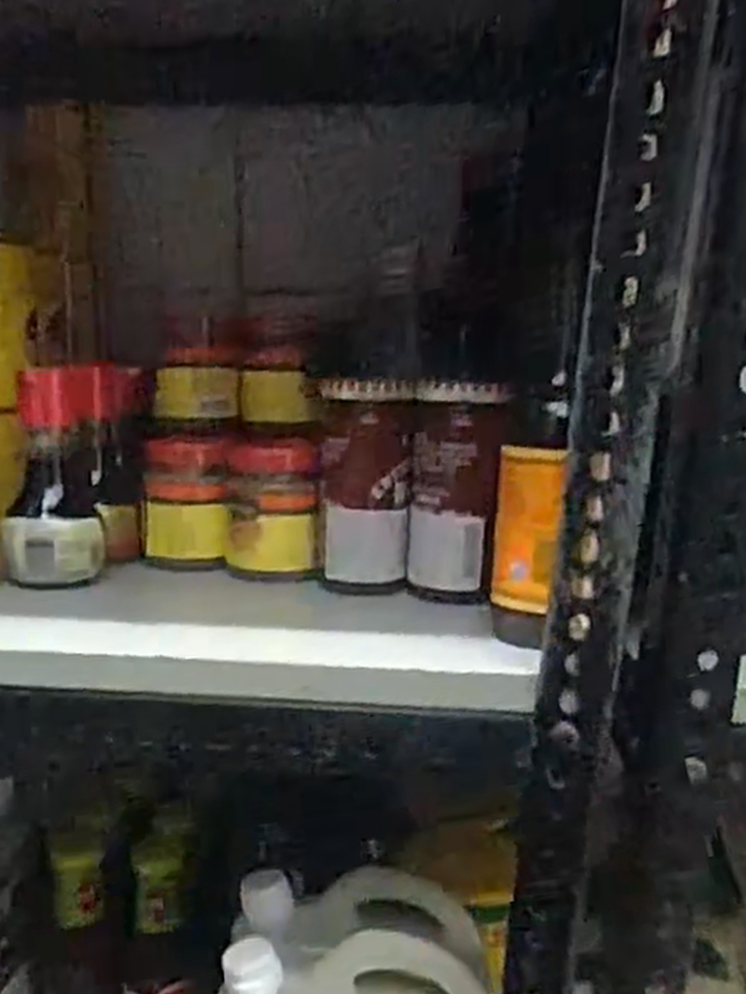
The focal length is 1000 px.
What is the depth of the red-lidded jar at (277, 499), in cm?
67.4
